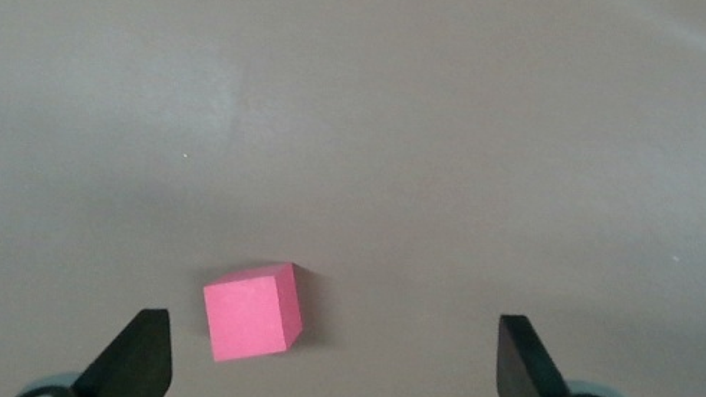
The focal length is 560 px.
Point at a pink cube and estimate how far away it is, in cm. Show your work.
Location: (253, 311)
Endpoints: (207, 319), (301, 305)
Span in the image = √((301 - 207)² + (319 - 305)²) = 95 px
Physical span ≈ 7.8 cm
Depth = focal length · physical span / span in the image = 560 · 7.8 / 95 = 46.0 cm
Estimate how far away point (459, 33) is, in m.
0.488
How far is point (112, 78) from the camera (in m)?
0.520
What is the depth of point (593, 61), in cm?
47.3
